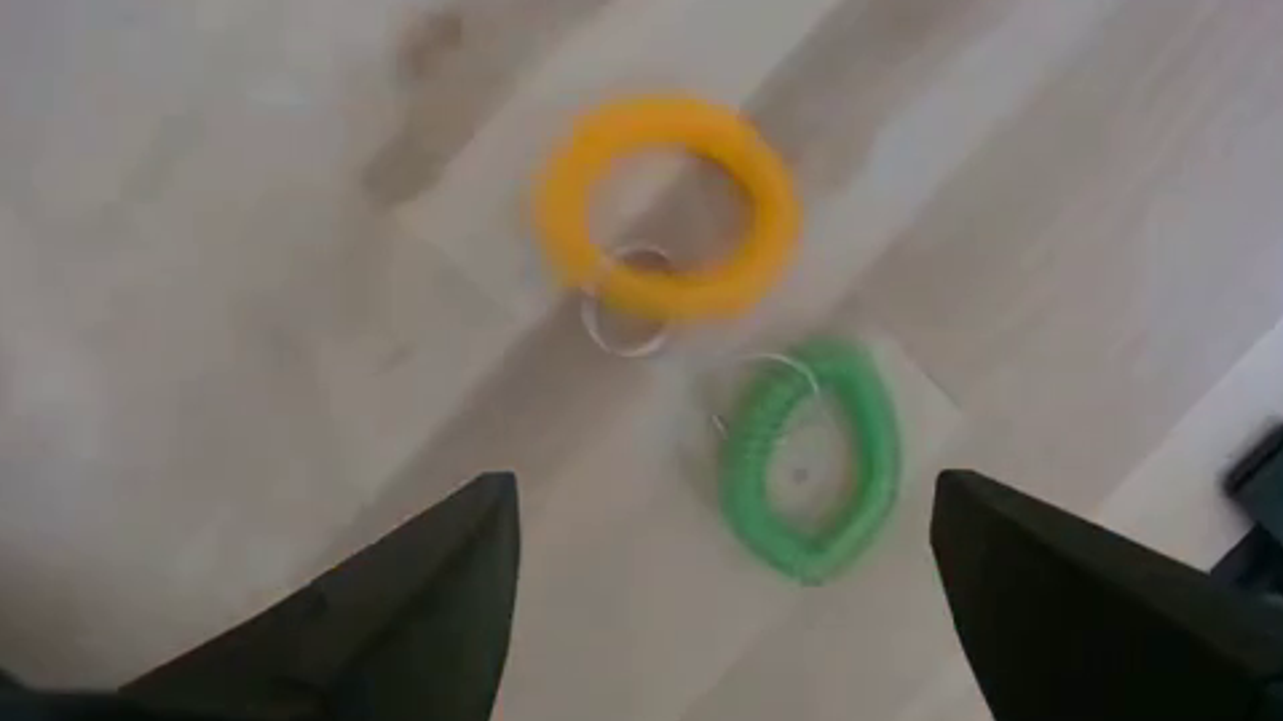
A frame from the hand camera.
Question: Going by the picture alone, is the green keychain near (807, 556) up or down from the orange keychain near (652, 121)? One word.
Answer: down

Question: I need to know whether the orange keychain near (652, 121) is narrow enough for fingers that open to 10 cm. Is it?
Answer: yes

